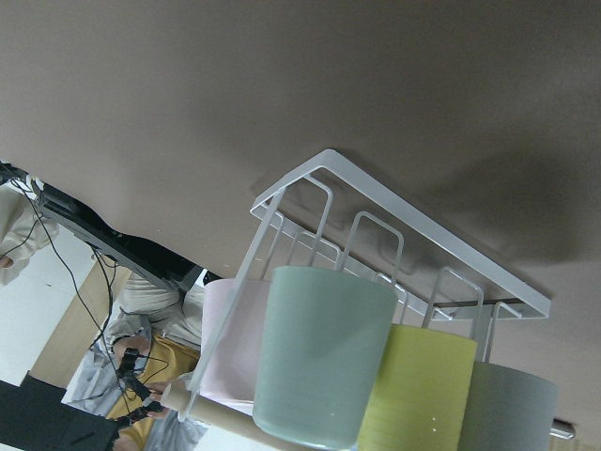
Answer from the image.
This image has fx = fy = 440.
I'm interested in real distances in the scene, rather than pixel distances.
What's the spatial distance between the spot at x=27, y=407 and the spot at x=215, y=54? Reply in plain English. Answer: The spot at x=27, y=407 and the spot at x=215, y=54 are 113.3 cm apart.
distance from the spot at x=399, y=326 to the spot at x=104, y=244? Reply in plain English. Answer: The real-world distance between the spot at x=399, y=326 and the spot at x=104, y=244 is approximately 55.4 cm.
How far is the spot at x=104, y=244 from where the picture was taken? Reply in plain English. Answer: In this image, the depth of the spot at x=104, y=244 is roughly 67.7 cm.
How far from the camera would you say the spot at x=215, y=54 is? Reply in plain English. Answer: In camera coordinates, the spot at x=215, y=54 has a depth of 24.3 cm.
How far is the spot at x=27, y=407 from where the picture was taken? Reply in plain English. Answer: From the look of it, the spot at x=27, y=407 is 104.1 cm from the camera.
